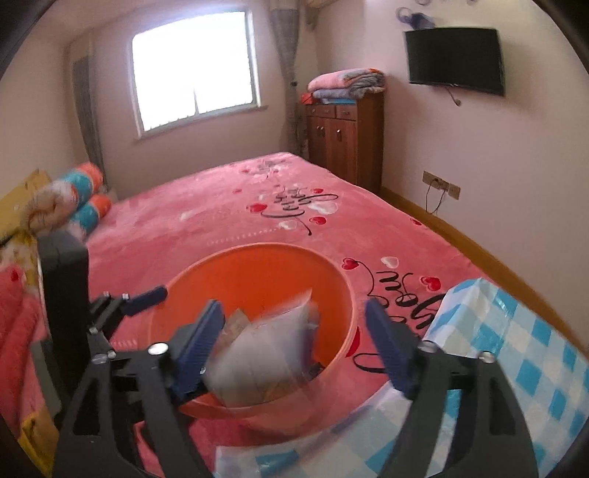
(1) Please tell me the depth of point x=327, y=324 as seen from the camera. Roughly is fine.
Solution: about 27 cm
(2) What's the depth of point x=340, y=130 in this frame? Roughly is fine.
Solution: about 177 cm
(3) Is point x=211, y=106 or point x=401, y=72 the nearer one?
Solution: point x=401, y=72
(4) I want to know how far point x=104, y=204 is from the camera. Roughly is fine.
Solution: about 111 cm
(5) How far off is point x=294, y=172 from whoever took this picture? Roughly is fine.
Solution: about 116 cm
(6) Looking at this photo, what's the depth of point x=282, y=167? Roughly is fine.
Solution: about 129 cm
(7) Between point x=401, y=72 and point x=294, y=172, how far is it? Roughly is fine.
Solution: about 121 cm
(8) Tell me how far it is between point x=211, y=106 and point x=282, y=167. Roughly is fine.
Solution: about 155 cm
